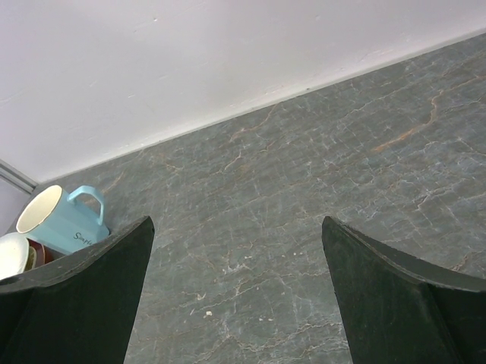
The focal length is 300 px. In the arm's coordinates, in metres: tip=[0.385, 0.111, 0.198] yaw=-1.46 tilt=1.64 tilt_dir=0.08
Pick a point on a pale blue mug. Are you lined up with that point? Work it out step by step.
Pale blue mug: pixel (61, 220)
Going straight down, the gripper lands at: (327, 332)
Error right in the picture ~ -0.323 m
Error up in the picture ~ 0.168 m
Picture right, in the arm's axes = (cos(yaw), sin(yaw)) = (cos(-1.46), sin(-1.46)) = (0.111, -0.994)
Picture up, in the arm's axes = (-sin(yaw), cos(yaw)) = (0.994, 0.111)
Move = error right * picture right + error up * picture up = -0.323 * (0.111, -0.994) + 0.168 * (0.994, 0.111) = (0.131, 0.340) m
New position = tip + move = (0.385, 0.111) + (0.131, 0.340) = (0.516, 0.451) m
Distance to move = sqrt(0.131**2 + 0.340**2) = 0.364 m
Lined up (within 0.02 m)? 0.364 >= 0.02, so no
